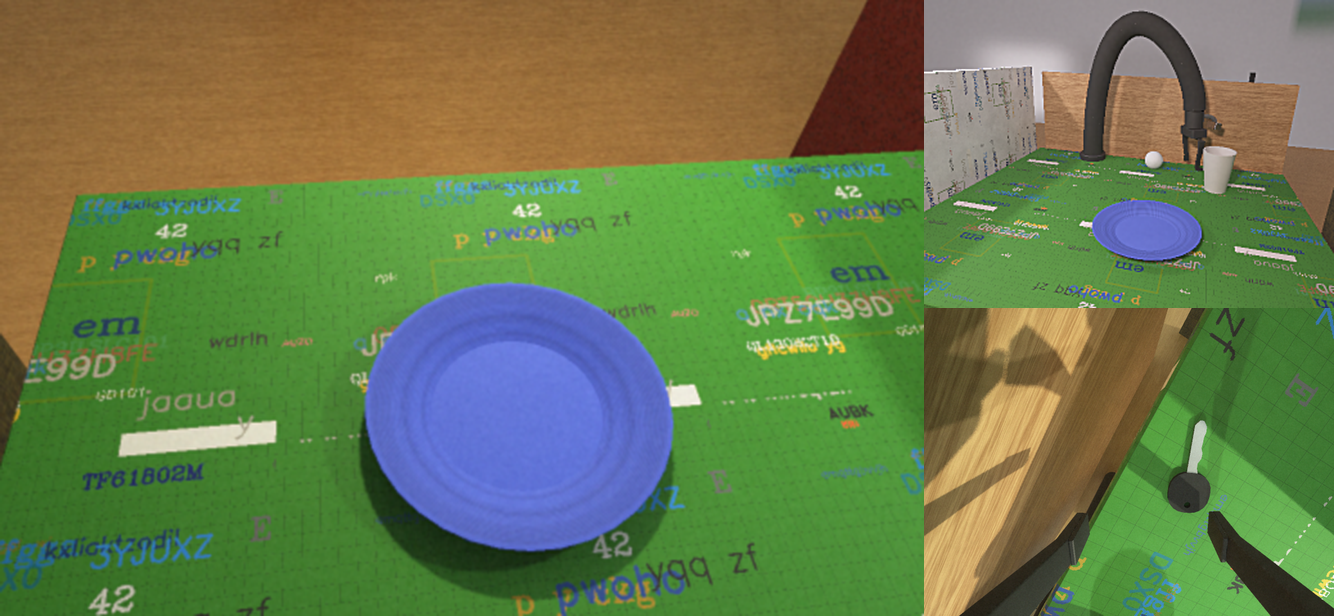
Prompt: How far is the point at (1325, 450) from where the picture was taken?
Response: around 118 mm

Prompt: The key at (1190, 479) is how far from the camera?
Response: around 124 mm

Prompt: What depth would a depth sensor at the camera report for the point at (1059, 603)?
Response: around 154 mm

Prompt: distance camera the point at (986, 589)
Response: around 245 mm

